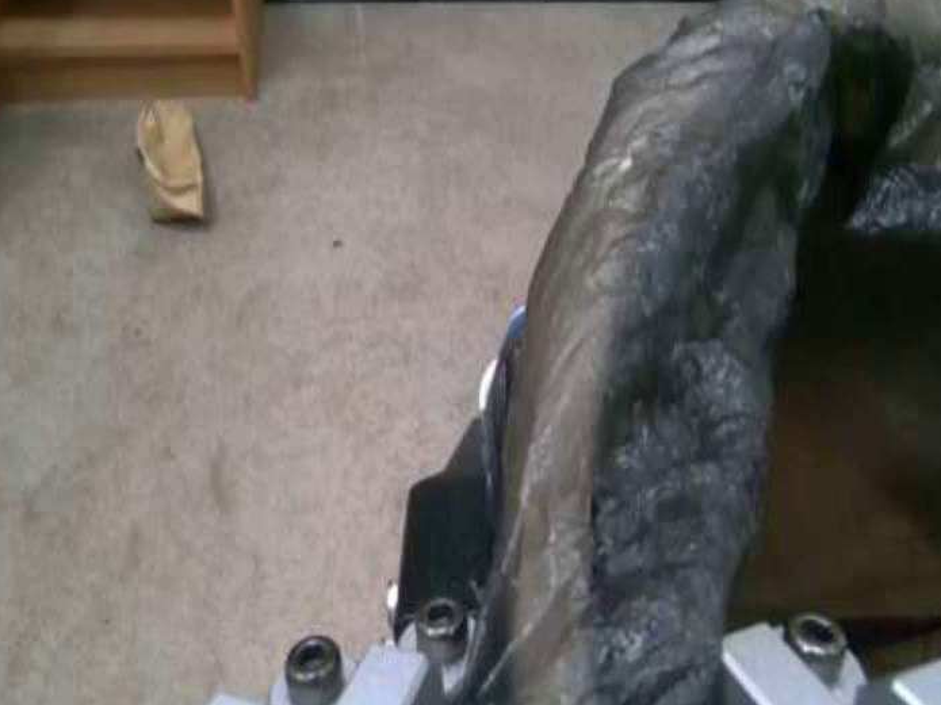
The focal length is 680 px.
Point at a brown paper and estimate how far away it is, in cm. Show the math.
Pixel: (163, 135)
Edge pixels: (143, 167), (199, 156)
Size in pixels = √((199 − 143)² + (167 − 156)²) = 57 px
Physical size ≈ 7.5 cm
Distance from the camera = focal length × physical size ÷ size in pixels = 680 × 7.5 ÷ 57 = 89.5 cm
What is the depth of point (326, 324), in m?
0.853
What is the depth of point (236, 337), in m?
0.827
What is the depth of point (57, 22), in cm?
110.0
